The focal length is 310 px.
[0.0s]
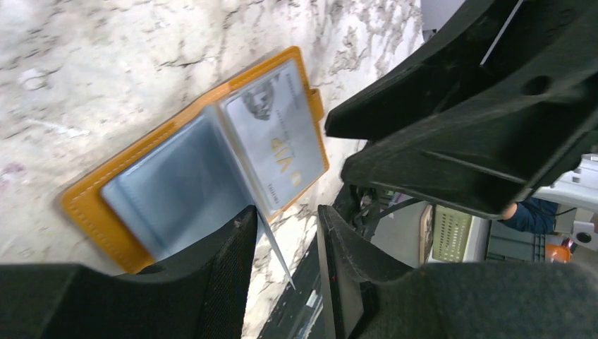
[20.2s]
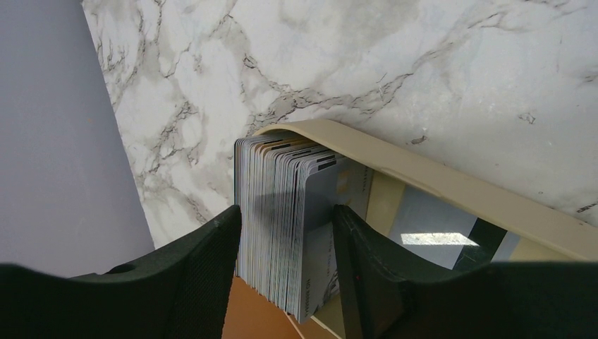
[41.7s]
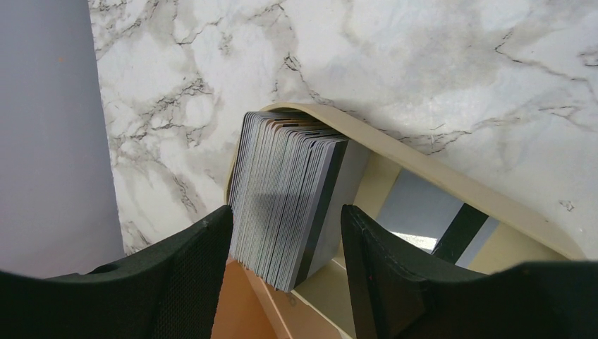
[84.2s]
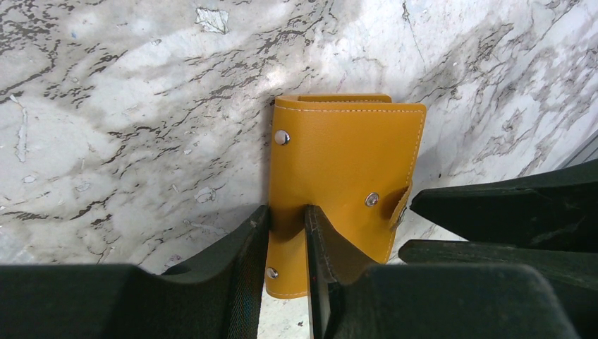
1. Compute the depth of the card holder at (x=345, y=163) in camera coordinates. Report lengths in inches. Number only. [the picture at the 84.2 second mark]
5.7
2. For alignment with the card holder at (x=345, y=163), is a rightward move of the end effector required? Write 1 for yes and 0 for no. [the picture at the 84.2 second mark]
1
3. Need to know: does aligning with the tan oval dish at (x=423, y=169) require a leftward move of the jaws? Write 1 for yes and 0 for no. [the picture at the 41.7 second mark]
0
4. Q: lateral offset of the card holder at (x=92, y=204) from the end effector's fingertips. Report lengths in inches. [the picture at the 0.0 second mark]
3.0 to the left
